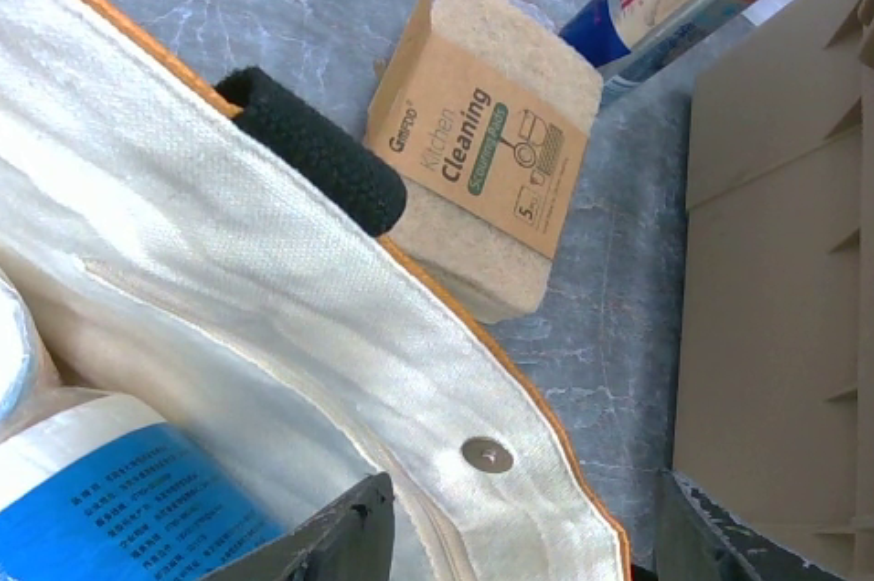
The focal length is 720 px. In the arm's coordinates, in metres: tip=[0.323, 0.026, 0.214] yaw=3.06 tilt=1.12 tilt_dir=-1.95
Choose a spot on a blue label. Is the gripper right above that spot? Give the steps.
Blue label: pixel (138, 517)
Spot straight below the gripper: (289, 512)
Offset right in the picture ≈ -0.067 m
Offset up in the picture ≈ -0.003 m
Picture right, in the arm's axes = (cos(yaw), sin(yaw)) = (cos(3.06), sin(3.06)) = (-0.997, 0.082)
Picture up, in the arm's axes = (-sin(yaw), cos(yaw)) = (-0.082, -0.997)
Move = offset right · picture right + offset up · picture up = -0.067 · (-0.997, 0.082) + (-0.003) · (-0.082, -0.997) = (0.067, -0.003) m
Target = tip + move = (0.323, 0.026) + (0.067, -0.003) = (0.390, 0.023) m
Distance to move = √(0.067² + (-0.003)²) = 0.067 m
Lined up (within 0.02 m)? 0.067 ≥ 0.02, so no
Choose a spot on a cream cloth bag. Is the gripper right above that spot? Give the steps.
Cream cloth bag: pixel (185, 271)
Spot straight below the gripper: (289, 512)
Offset right in the picture ≈ -0.065 m
Offset up in the picture ≈ 0.044 m
Picture right, in the arm's axes = (cos(yaw), sin(yaw)) = (cos(3.06), sin(3.06)) = (-0.997, 0.082)
Picture up, in the arm's axes = (-sin(yaw), cos(yaw)) = (-0.082, -0.997)
Move = offset right · picture right + offset up · picture up = -0.065 · (-0.997, 0.082) + 0.044 · (-0.082, -0.997) = (0.061, -0.049) m
Target = tip + move = (0.323, 0.026) + (0.061, -0.049) = (0.384, -0.023) m
Distance to move = √(0.061² + (-0.049)²) = 0.078 m
Lined up (within 0.02 m)? 0.078 ≥ 0.02, so no
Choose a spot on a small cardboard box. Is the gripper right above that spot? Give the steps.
Small cardboard box: pixel (454, 125)
Spot straight below the gripper: (289, 512)
Offset right in the picture ≈ 0.051 m
Offset up in the picture ≈ 0.176 m
Picture right, in the arm's axes = (cos(yaw), sin(yaw)) = (cos(3.06), sin(3.06)) = (-0.997, 0.082)
Picture up, in the arm's axes = (-sin(yaw), cos(yaw)) = (-0.082, -0.997)
Move = offset right · picture right + offset up · picture up = 0.051 · (-0.997, 0.082) + 0.176 · (-0.082, -0.997) = (-0.065, -0.171) m
Target = tip + move = (0.323, 0.026) + (-0.065, -0.171) = (0.258, -0.145) m
Distance to move = √((-0.065)² + (-0.171)²) = 0.183 m
Lined up (within 0.02 m)? 0.183 ≥ 0.02, so no
